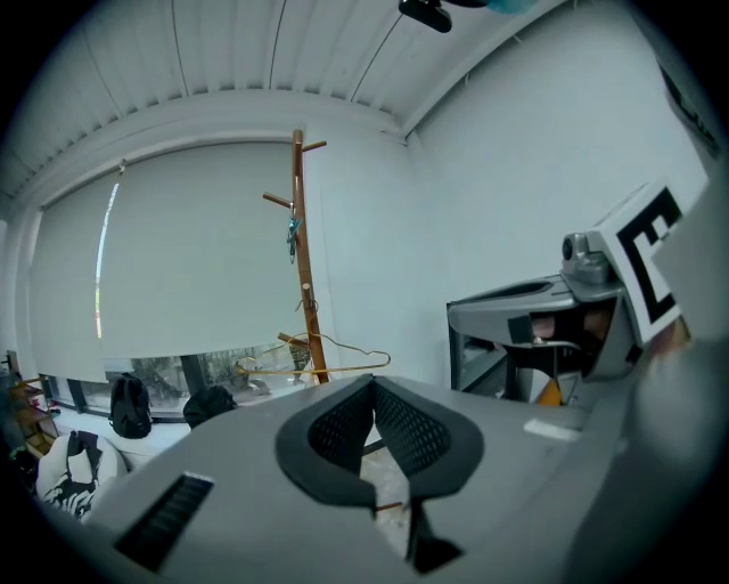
Estimate the extra distance from the camera to the point at (x=407, y=146) compared with the stand at (x=302, y=251).
Answer: 96 cm.
How far into the scene is the point at (x=231, y=242), counting from the camera?
Answer: 93 cm.
Say which is nearer to the lens: the point at (x=410, y=153) or the point at (x=388, y=233).
Answer: The point at (x=388, y=233).
dist the point at (x=388, y=233) to the stand at (x=302, y=251)?
Answer: 90 cm.
